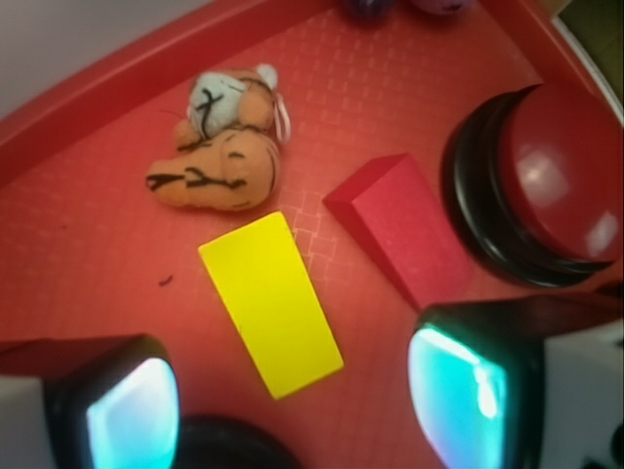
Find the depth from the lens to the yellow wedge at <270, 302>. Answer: 11.3 centimeters
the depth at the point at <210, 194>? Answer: 11.4 centimeters
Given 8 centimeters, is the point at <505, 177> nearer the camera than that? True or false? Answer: false
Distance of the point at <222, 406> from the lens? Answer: 12.4 centimeters
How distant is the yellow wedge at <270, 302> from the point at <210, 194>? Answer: 4.4 centimeters
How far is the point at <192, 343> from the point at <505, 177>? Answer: 13.2 centimeters
